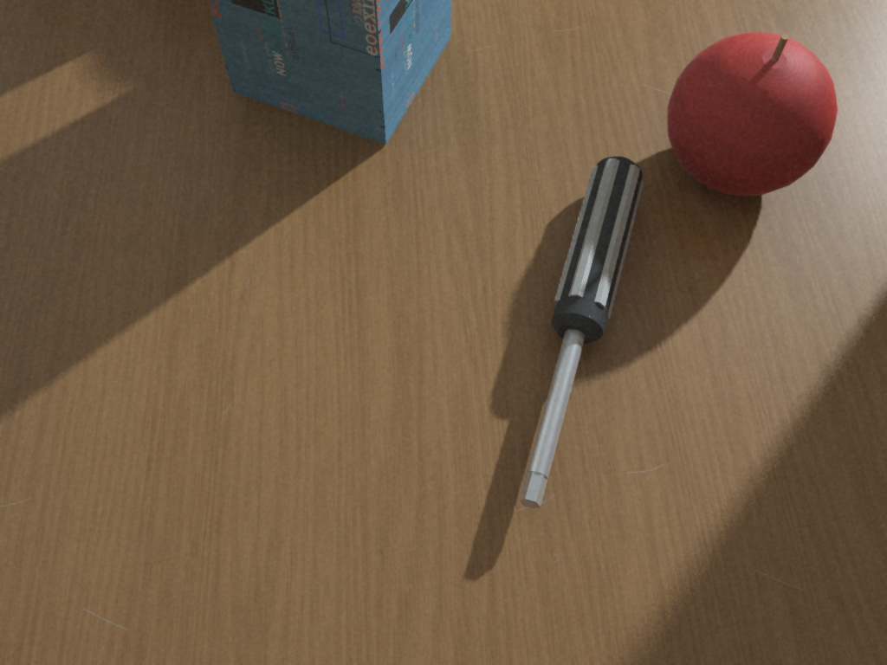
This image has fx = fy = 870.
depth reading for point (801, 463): 29.5cm
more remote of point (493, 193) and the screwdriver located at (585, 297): Point (493, 193)
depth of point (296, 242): 33.7cm
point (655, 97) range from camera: 37.6cm
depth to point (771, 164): 31.3cm
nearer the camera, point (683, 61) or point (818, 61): Point (818, 61)
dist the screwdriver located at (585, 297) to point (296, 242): 11.3cm
